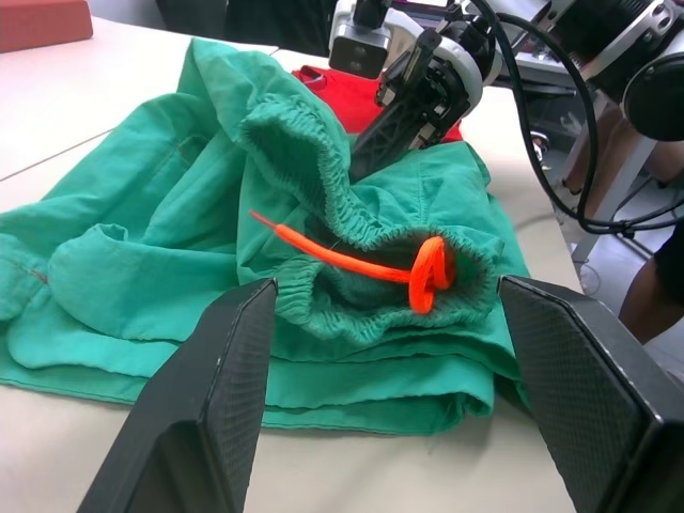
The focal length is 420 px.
[request] How far is the surface at 220,498 to the surface at 366,471?
[reply] approx. 4.3 inches
[request] Pick the nearer of the surface at 450,70 and the surface at 615,400.
[reply] the surface at 615,400
[request] Let me check the distance from the surface at 420,257 to the surface at 615,400.
[reply] approx. 3.9 inches
[request] How far is the surface at 605,378 from me, looking through this camera?
[reply] approx. 2.4 inches
[request] camera-to-surface at 366,471 minus camera-to-surface at 220,498?
[reply] approx. 3.7 inches
[request] Determine the distance from the surface at 450,193 to the surface at 605,378.
[reply] approx. 5.5 inches
